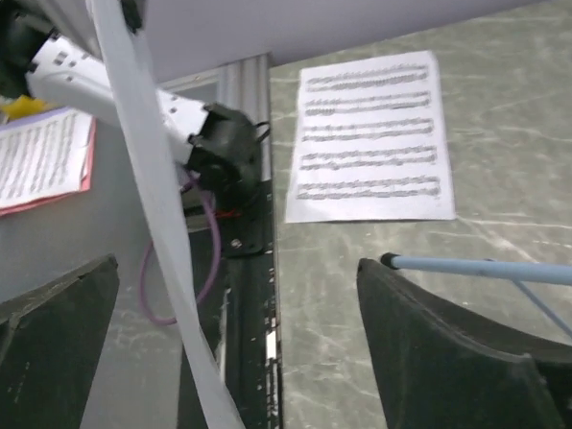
- How far into the scene is pixel <487, 374>, counting from the camera? Measure in inches.
- around 2.8 inches
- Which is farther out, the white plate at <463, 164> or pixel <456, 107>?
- not in the image
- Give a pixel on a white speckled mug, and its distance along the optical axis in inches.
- not found
- depth from camera for the blue stand leg at <509, 272>
Measure in inches.
- around 13.0 inches
